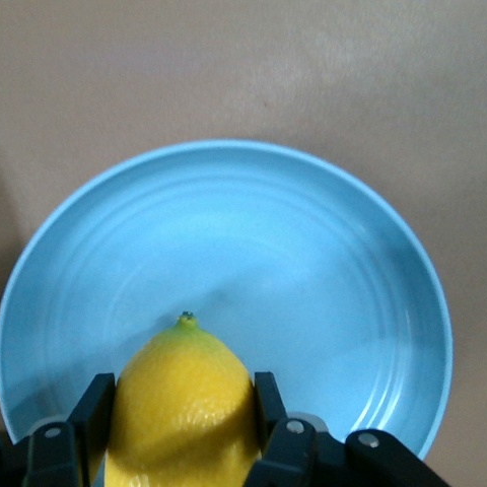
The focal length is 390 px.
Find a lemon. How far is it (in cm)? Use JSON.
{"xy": [180, 401], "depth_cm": 12.7}
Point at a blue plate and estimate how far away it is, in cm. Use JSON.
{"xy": [289, 254], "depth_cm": 16.9}
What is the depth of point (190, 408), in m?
0.12
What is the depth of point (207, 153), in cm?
15.3
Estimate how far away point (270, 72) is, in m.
0.17
